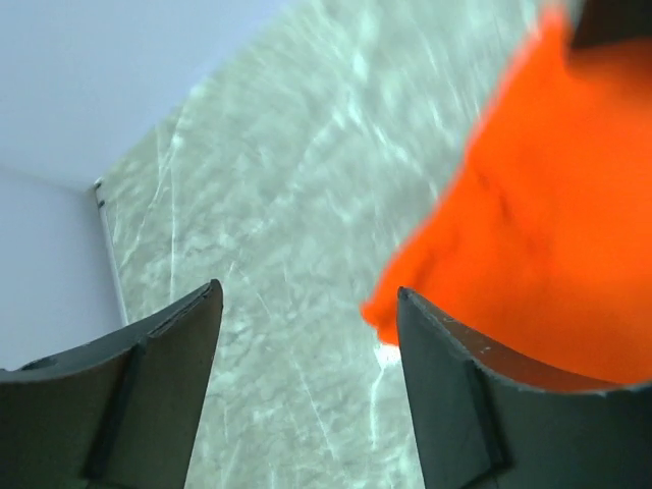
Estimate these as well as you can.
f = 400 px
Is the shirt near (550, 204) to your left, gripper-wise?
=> no
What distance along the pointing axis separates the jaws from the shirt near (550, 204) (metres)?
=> roughly 0.089 m
